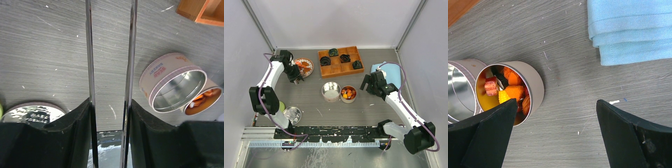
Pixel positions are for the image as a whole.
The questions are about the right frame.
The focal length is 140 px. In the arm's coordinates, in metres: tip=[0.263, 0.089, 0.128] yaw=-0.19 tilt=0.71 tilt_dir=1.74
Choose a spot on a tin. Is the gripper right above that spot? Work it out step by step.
Tin: pixel (535, 86)
Going straight down, the gripper lands at: (575, 82)
Gap right in the picture ≈ -0.060 m
Gap up in the picture ≈ -0.001 m
Picture right, in the arm's axes = (cos(yaw), sin(yaw)) = (cos(-0.19), sin(-0.19)) = (0.982, -0.189)
Picture up, in the arm's axes = (-sin(yaw), cos(yaw)) = (0.189, 0.982)
Move = gap right * picture right + gap up * picture up = -0.060 * (0.982, -0.189) + (-0.001) * (0.189, 0.982) = (-0.059, 0.010) m
New position = tip + move = (0.263, 0.089) + (-0.059, 0.010) = (0.204, 0.099) m
Distance to move = sqrt((-0.059)^2 + 0.010^2) = 0.060 m
Lined up (within 0.02 m)? 0.060 >= 0.02, so no
